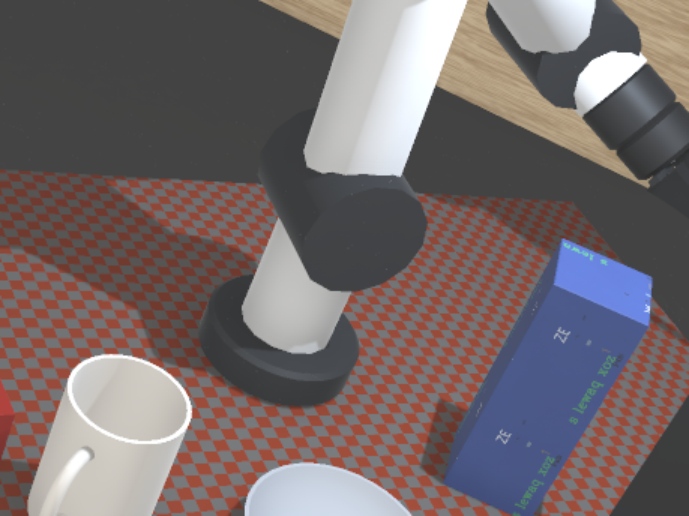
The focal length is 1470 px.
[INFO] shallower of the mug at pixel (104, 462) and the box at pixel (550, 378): the mug
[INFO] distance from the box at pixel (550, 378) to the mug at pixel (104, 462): 0.350 meters
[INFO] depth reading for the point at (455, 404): 1.249 meters
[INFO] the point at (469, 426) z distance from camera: 1.153 meters
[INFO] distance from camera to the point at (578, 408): 1.097 meters
